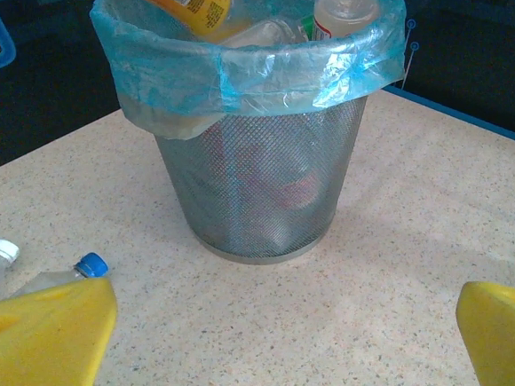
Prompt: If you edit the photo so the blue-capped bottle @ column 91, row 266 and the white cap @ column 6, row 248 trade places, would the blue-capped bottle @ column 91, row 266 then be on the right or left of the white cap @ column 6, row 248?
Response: left

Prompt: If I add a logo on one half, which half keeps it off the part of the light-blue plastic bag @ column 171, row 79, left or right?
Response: right

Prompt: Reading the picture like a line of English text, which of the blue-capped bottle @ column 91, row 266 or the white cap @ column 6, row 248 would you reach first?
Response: the white cap

